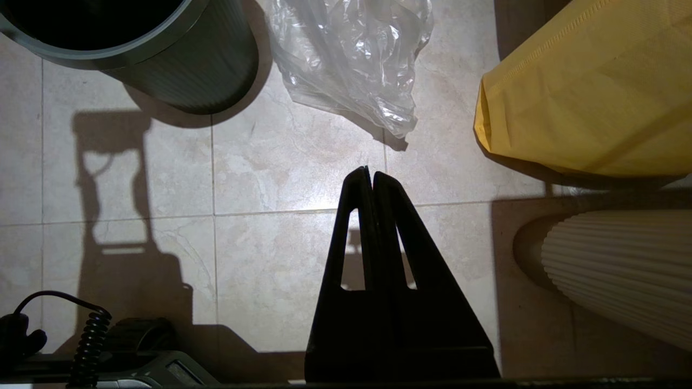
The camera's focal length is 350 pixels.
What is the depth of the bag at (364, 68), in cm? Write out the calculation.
Real size: about 21.6 cm
Edge pixels: (279, 68), (413, 68)
Apparent size = 413 - 279 = 134 px
Depth = focal length * real size / apparent size = 350 * 21.6 / 134 = 56.4 cm
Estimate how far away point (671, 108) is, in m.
0.316
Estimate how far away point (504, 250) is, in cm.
59.9
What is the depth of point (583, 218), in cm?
47.7
